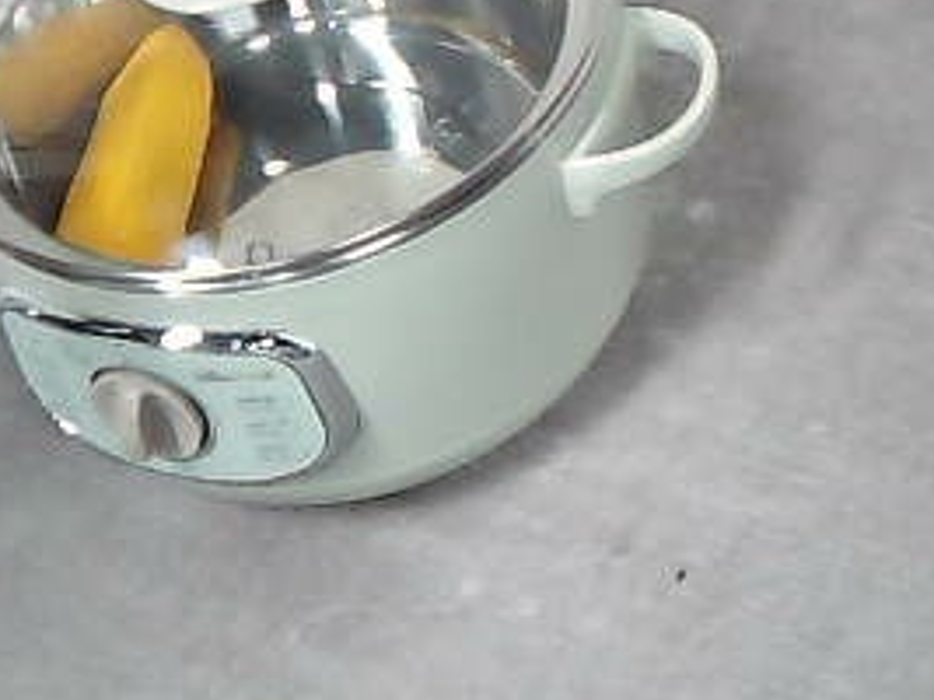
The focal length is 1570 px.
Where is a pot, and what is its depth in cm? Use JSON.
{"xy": [271, 85], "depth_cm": 60.4}
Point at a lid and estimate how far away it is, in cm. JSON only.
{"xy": [295, 8], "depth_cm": 57.9}
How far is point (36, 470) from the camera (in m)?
0.604
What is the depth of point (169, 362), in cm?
48.3
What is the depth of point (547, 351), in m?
0.535
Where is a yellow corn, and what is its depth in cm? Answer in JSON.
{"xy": [131, 183], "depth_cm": 55.9}
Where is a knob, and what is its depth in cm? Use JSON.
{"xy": [155, 418], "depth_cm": 49.9}
